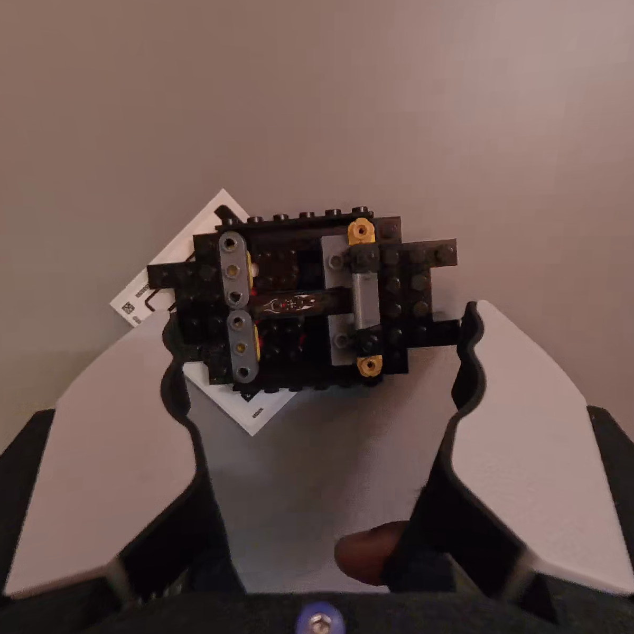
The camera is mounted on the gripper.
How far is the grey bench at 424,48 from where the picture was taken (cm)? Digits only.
13.2

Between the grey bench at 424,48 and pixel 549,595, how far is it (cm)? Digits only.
14.1

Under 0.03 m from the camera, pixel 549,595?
no

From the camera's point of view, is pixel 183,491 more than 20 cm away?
no

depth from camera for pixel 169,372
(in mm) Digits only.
97

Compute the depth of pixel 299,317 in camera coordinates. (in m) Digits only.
0.137

